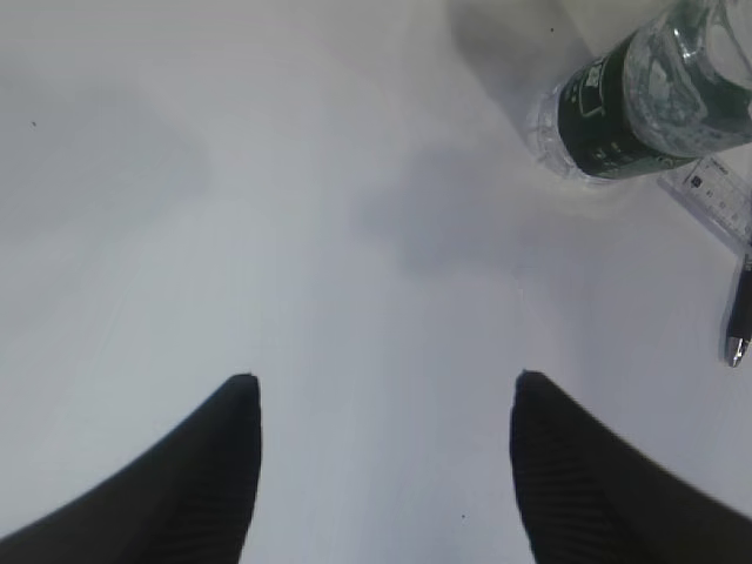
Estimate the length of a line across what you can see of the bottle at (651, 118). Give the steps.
Physical size: about 5.8 cm
Opposite edges: (633, 34), (662, 169)
Apparent size = sqrt((662 - 633)^2 + (169 - 34)^2) = 138 px
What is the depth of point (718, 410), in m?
0.325
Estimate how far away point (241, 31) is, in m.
0.285
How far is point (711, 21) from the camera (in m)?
0.188
